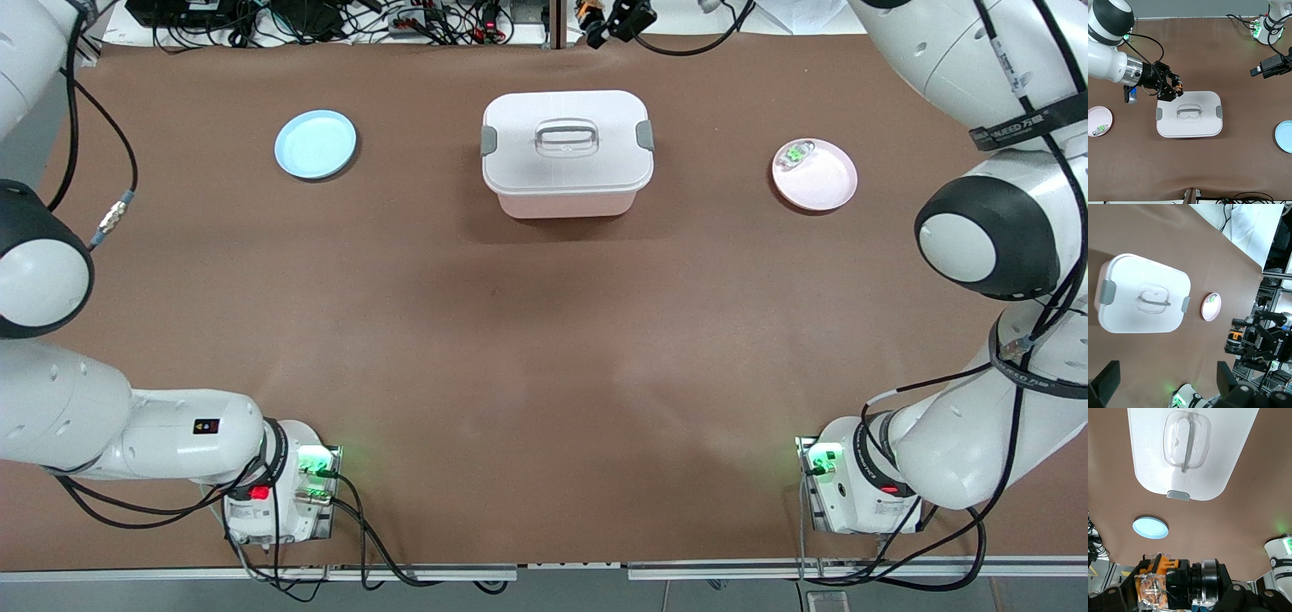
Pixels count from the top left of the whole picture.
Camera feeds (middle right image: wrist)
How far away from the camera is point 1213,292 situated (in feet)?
3.46

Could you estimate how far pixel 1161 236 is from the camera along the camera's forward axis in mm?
684

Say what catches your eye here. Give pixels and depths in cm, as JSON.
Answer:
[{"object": "box", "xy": [1126, 315], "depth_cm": 48.7}, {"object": "switch", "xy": [1235, 335], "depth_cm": 35.6}]

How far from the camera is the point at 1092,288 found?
0.54 meters

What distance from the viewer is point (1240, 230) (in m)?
1.10

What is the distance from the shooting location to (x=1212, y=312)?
108.0cm

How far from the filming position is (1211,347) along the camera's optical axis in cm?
121.7

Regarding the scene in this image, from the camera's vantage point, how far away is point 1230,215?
991 millimetres

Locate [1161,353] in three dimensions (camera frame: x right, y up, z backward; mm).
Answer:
(-150, -250, -857)

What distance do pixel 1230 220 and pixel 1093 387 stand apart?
1.10 meters

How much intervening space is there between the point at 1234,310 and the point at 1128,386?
0.93 m

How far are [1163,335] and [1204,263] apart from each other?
0.45 meters

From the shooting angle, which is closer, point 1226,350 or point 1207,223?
point 1226,350

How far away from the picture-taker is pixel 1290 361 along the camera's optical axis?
323 millimetres

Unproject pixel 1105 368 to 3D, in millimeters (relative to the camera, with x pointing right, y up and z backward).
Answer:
(-68, -50, -127)

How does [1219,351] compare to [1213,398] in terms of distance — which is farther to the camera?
[1213,398]

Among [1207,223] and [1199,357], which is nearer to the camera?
[1207,223]

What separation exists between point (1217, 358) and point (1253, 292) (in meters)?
0.66
